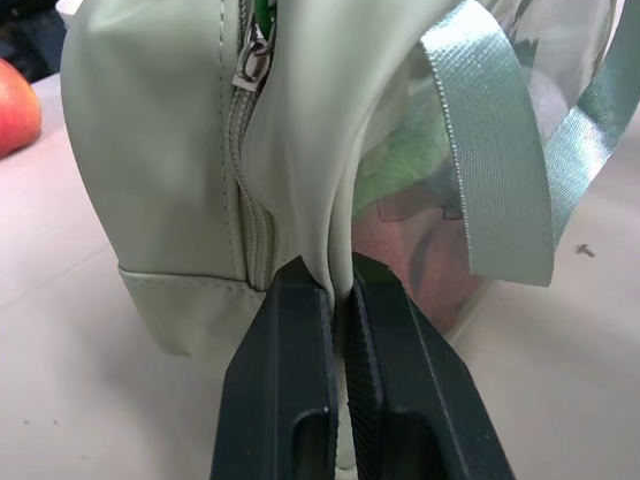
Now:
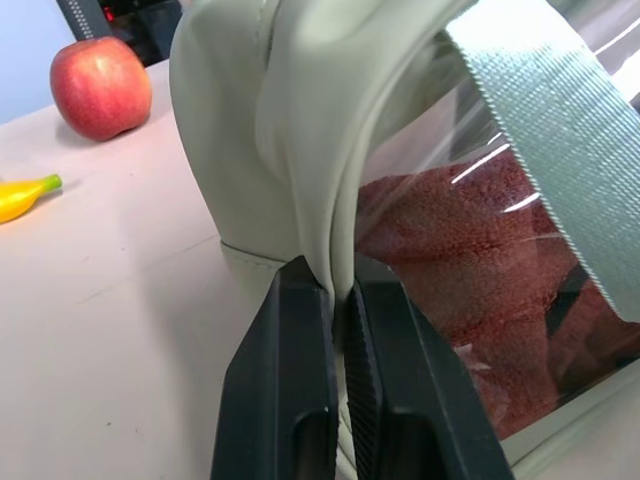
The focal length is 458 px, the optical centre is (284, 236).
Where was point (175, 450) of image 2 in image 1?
[91, 437]
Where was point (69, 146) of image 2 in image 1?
out of view
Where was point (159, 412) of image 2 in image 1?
[73, 407]
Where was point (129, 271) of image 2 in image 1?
[32, 284]
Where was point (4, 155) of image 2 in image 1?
out of view
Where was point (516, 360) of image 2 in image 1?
hidden
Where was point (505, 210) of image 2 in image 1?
hidden
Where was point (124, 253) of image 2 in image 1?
[26, 269]
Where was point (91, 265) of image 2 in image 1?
out of view
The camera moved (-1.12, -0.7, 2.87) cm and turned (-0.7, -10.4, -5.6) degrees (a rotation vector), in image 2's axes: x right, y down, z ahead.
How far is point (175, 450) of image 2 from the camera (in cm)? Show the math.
Match in image 1: (91, 437)
Lens distortion: small
Without the rotation = (91, 437) rotated by (0.7, 10.4, 5.6) degrees = (167, 404)
Shift in y = 404 - 450 = -46 px
Pixels from centre = 404 - 236 = 168 px
Depth = (focal length * move down - pixels from centre * move ahead) / shift = (458 * (-0.7) - 168 * 2.87) / (-46) = (-320.6 - 482.16) / (-46) = -802.76 / (-46) = 17.5 cm
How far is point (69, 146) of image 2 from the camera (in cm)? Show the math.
Match in image 1: out of view, so can't triangulate
Estimated depth ~ 42.6 cm
